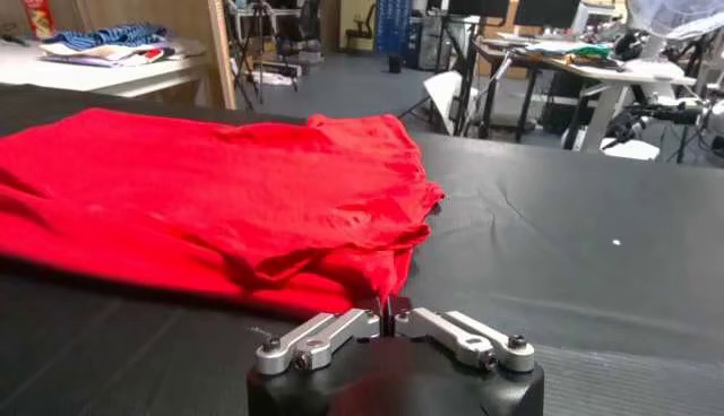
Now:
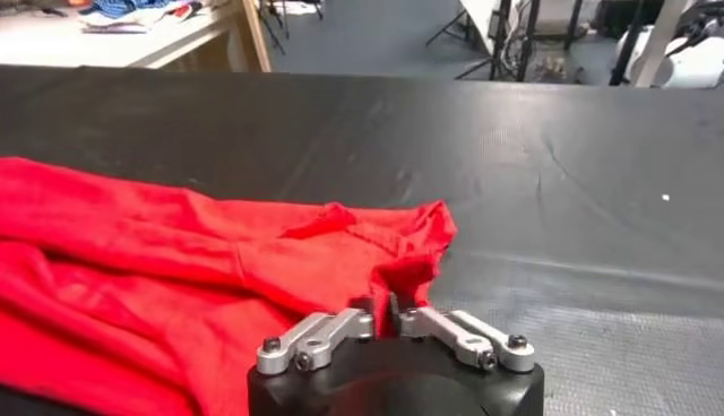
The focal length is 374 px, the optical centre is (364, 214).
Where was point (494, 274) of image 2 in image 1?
[446, 305]
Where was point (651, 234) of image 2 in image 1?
[605, 275]
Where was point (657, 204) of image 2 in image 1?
[609, 248]
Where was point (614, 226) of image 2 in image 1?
[570, 265]
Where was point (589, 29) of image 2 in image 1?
[537, 125]
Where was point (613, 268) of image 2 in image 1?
[571, 305]
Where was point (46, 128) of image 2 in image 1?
out of view
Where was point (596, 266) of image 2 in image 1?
[553, 302]
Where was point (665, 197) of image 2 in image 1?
[616, 242]
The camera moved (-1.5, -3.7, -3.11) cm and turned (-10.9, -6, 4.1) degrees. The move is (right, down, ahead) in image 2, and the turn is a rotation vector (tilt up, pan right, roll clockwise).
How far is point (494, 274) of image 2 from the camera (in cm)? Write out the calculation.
In image 1: (446, 305)
Lens distortion: small
Corrected for the turn = (446, 305) rotated by (10.9, 6, -4.1) degrees = (489, 226)
Shift in y = 226 - 274 = -48 px
Pixels from centre = 226 - 214 = 12 px
Depth = (focal length * move down - pixels from centre * move ahead) / shift = (374 * (-3.7) - 12 * (-3.11)) / (-48) = (-1383.8 - (-37.32)) / (-48) = -1346.48 / (-48) = 28.1 cm
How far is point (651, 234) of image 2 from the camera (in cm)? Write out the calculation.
In image 1: (605, 275)
Lens distortion: small
Corrected for the turn = (605, 275) rotated by (10.9, 6, -4.1) degrees = (664, 185)
Shift in y = 185 - 234 = -49 px
Pixels from centre = 185 - 214 = -29 px
Depth = (focal length * move down - pixels from centre * move ahead) / shift = (374 * (-3.7) - (-29) * (-3.11)) / (-49) = (-1383.8 - 90.19) / (-49) = -1473.99 / (-49) = 30.1 cm
